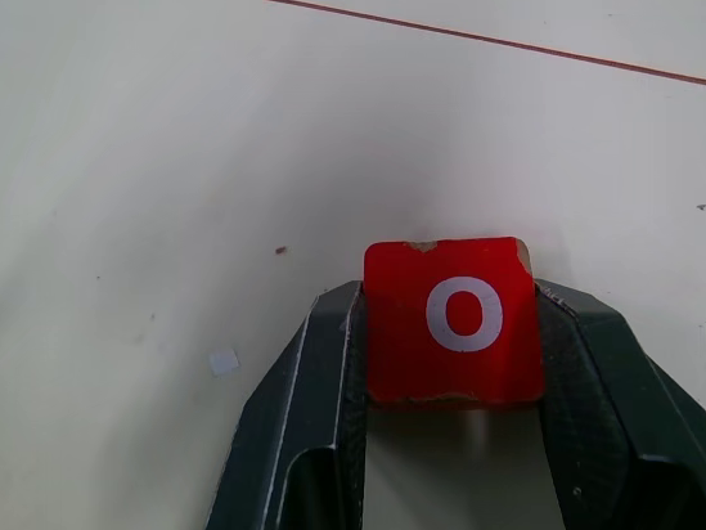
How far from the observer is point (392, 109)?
5.24 inches

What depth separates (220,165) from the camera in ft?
0.426

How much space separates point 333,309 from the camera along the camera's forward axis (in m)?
0.086

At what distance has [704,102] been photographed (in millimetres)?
127

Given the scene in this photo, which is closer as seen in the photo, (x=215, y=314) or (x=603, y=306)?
(x=603, y=306)

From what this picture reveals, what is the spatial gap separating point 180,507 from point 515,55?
13.5 centimetres

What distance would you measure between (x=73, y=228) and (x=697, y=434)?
131 mm

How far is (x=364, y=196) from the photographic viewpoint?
12.2 cm

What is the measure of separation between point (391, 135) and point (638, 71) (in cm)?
6.9

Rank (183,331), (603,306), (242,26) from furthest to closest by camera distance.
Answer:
(242,26)
(183,331)
(603,306)

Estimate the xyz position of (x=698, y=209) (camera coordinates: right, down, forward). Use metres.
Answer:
(0.078, -0.013, 0.112)

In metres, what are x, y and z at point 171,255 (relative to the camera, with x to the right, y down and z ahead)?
(-0.042, -0.002, 0.119)

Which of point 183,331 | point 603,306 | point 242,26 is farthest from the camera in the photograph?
point 242,26

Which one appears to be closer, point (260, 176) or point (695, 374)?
point (695, 374)

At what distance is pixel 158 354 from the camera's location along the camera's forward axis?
0.108 metres

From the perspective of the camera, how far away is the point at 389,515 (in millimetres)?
87

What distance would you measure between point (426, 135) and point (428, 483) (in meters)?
0.082

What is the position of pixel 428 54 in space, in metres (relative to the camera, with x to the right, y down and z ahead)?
(0.021, -0.059, 0.141)

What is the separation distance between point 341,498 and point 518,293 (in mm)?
49

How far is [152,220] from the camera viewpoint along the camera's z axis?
4.88 inches

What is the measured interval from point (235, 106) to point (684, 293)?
4.63 inches

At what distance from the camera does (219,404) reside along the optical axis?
0.332 feet
